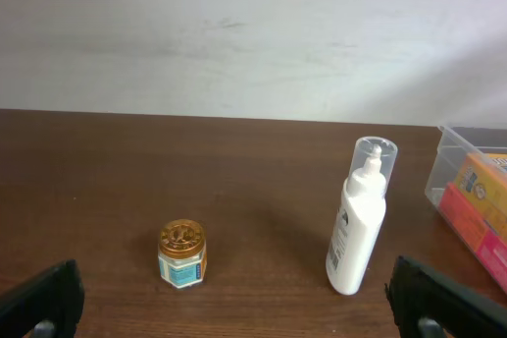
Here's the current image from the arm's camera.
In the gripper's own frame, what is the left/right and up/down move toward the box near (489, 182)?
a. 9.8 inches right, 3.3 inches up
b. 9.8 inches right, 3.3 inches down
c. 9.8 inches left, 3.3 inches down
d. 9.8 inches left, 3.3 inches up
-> b.
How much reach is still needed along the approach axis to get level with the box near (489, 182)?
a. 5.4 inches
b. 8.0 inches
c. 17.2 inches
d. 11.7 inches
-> b.
